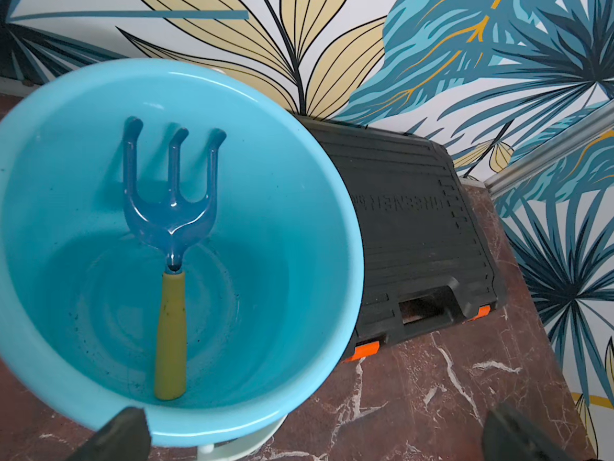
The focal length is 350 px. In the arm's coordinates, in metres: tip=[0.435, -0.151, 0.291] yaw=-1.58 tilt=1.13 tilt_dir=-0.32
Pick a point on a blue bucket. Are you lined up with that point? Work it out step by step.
Blue bucket: at (252, 265)
Spot straight below the gripper: (208, 436)
Gap right in the picture: about 0.064 m
Gap up in the picture: about 0.148 m
Picture right, in the arm's axes = (cos(yaw), sin(yaw)) = (cos(-1.58), sin(-1.58)) = (-0.009, -1.000)
Picture up, in the arm's axes = (-sin(yaw), cos(yaw)) = (1.000, -0.009)
Move = gap right * picture right + gap up * picture up = 0.064 * (-0.009, -1.000) + 0.148 * (1.000, -0.009) = (0.147, -0.065) m
New position = tip + move = (0.435, -0.151) + (0.147, -0.065) = (0.582, -0.216) m
Length of the move = sqrt(0.147^2 + (-0.065)^2) = 0.161 m
Lined up (within 0.02 m)? 0.161 >= 0.02, so no
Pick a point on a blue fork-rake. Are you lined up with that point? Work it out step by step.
Blue fork-rake: at (171, 224)
Spot straight below the gripper: (208, 436)
Gap right in the picture: about -0.026 m
Gap up in the picture: about 0.136 m
Picture right, in the arm's axes = (cos(yaw), sin(yaw)) = (cos(-1.58), sin(-1.58)) = (-0.009, -1.000)
Picture up, in the arm's axes = (-sin(yaw), cos(yaw)) = (1.000, -0.009)
Move = gap right * picture right + gap up * picture up = -0.026 * (-0.009, -1.000) + 0.136 * (1.000, -0.009) = (0.136, 0.025) m
New position = tip + move = (0.435, -0.151) + (0.136, 0.025) = (0.571, -0.126) m
Length of the move = sqrt(0.136^2 + 0.025^2) = 0.138 m
Lined up (within 0.02 m)? 0.138 >= 0.02, so no
